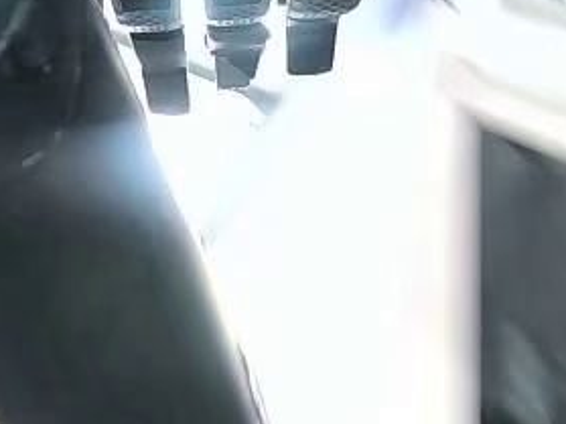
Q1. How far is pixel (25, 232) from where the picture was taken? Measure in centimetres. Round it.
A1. 6cm

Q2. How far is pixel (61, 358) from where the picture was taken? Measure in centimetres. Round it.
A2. 7cm

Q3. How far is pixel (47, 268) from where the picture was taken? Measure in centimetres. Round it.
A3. 7cm

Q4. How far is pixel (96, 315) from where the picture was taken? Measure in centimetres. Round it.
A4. 7cm

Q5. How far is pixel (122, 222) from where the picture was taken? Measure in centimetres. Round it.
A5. 7cm

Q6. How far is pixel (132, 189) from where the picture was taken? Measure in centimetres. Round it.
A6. 7cm

